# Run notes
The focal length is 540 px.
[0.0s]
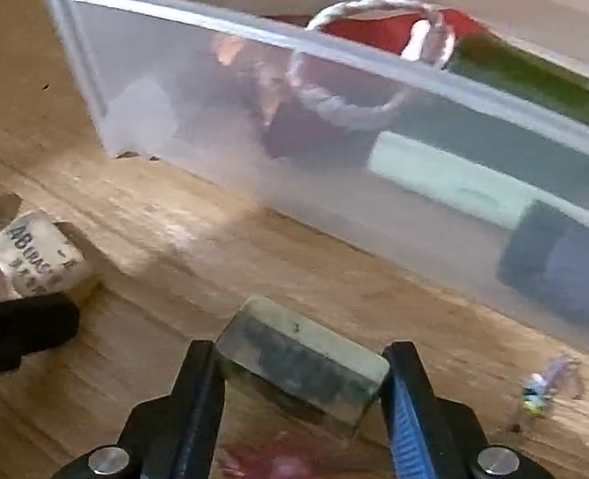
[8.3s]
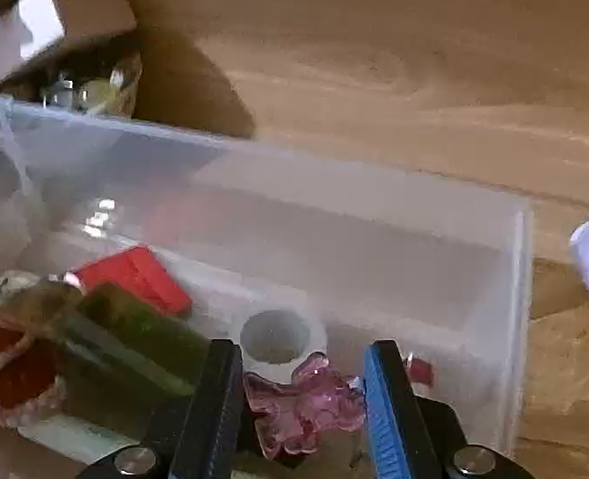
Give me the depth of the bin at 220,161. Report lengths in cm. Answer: 21.5
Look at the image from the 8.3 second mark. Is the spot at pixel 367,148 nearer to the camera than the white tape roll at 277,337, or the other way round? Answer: white tape roll at 277,337
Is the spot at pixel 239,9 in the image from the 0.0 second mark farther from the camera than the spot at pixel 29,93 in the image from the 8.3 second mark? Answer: No.
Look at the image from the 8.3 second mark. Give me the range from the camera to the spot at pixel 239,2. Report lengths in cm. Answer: 28.7
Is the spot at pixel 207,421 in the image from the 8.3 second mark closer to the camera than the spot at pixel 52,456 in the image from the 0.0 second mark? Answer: Yes.
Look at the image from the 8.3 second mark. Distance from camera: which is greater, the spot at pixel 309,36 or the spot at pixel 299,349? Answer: spot at pixel 309,36
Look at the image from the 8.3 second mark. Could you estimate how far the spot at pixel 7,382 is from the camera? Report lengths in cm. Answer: 18.4
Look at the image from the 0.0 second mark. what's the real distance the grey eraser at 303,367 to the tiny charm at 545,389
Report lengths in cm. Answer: 7.7
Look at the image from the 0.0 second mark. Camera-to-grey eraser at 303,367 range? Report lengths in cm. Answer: 10.8
